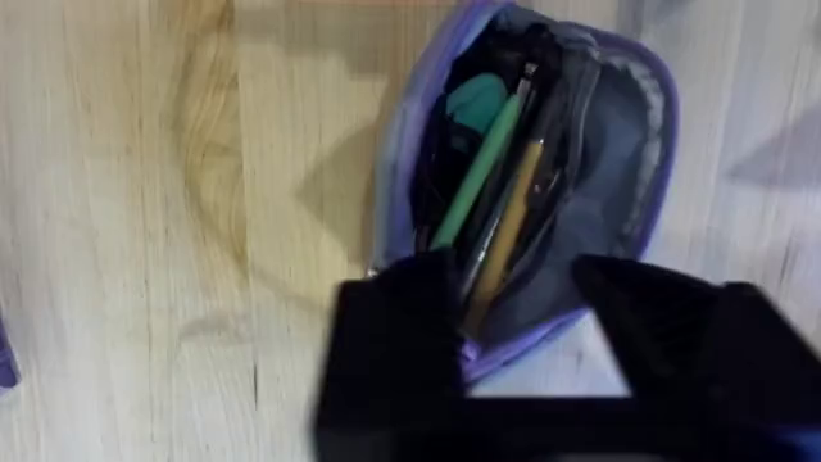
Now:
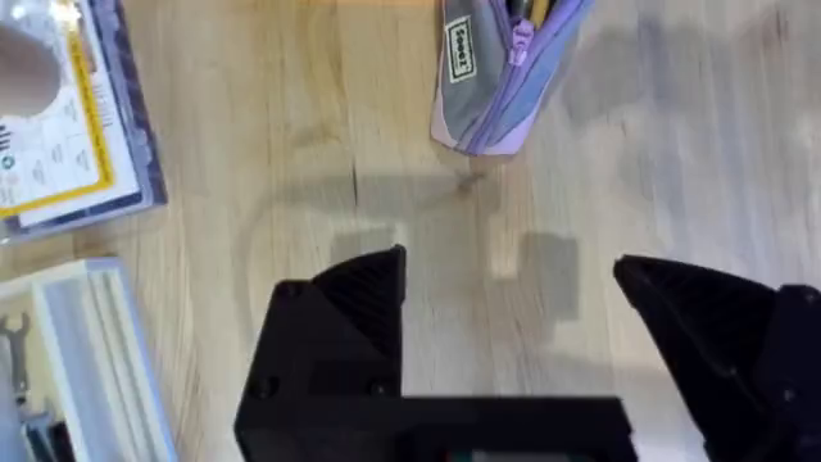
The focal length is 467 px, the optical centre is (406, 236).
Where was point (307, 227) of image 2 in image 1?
[193, 428]
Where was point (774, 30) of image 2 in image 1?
[778, 271]
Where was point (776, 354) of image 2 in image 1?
on the gripper
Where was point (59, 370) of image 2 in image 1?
out of view
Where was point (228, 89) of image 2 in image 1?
[95, 255]
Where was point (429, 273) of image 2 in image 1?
out of view
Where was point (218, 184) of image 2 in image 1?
[83, 369]
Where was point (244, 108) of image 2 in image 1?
[116, 282]
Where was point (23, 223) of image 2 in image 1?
out of view
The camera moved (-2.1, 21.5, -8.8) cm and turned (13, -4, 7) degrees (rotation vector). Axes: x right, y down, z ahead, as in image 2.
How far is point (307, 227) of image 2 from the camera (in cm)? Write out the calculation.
Match in image 1: (193, 428)
Lens distortion: small
Without the rotation = (193, 428) rotated by (-13, 4, -7) degrees = (239, 586)
Shift in y = 586 - 227 = 359 px
Pixels from centre = 586 - 236 = 350 px
Depth = (focal length * move down - pixels from centre * move ahead) / shift = (467 * 21.5 - 350 * (-8.8)) / 359 = (10040.5 - (-3080)) / 359 = 13120.5 / 359 = 36.5 cm
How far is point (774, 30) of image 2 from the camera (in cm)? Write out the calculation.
Match in image 1: (778, 271)
Lens distortion: small
Without the rotation = (778, 271) rotated by (-13, 4, -7) degrees = (857, 333)
Shift in y = 333 - 30 = 303 px
Pixels from centre = 333 - 236 = 97 px
Depth = (focal length * move down - pixels from centre * move ahead) / shift = (467 * 21.5 - 97 * (-8.8)) / 303 = (10040.5 - (-853.6)) / 303 = 10894.1 / 303 = 36.0 cm
